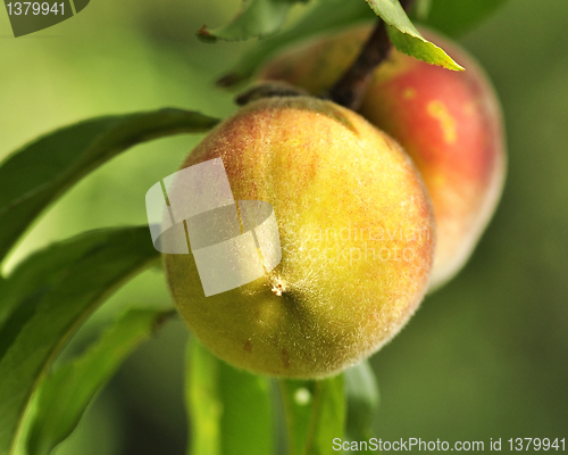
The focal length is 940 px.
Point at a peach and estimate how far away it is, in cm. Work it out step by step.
Position in the image: (318, 240)
Opposite edges: (293, 377), (332, 104)
Span in pixels = sqrt((332 - 293)**2 + (377 - 104)**2) = 276 px
Real span ~ 6.3 cm
Depth = focal length * real span / span in pixels = 940 * 6.3 / 276 = 21.5 cm
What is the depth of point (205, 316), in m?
0.215
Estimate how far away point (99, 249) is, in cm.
28.6
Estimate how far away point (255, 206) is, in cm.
21.0
